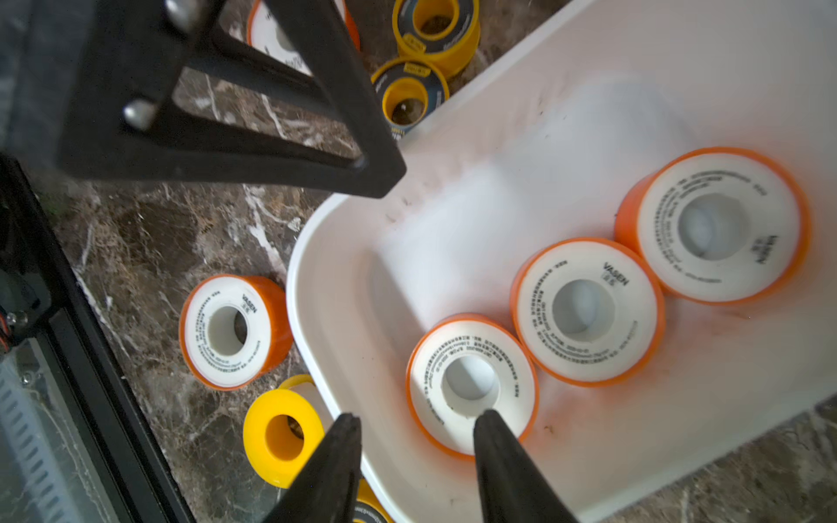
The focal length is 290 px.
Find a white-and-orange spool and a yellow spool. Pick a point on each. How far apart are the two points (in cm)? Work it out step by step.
White-and-orange spool: pixel (228, 362), depth: about 19.5 cm
Yellow spool: pixel (446, 48), depth: about 18.0 cm
Difference across the image: about 23.4 cm
Depth difference = 19.5 - 18.0 = 1.5 cm
Total distance = sqrt(difference across the image^2 + depth difference^2) = sqrt(23.4^2 + 1.5^2) = 23.4 cm
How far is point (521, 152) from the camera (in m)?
0.18
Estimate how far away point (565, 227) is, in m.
0.18
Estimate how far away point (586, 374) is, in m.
0.15
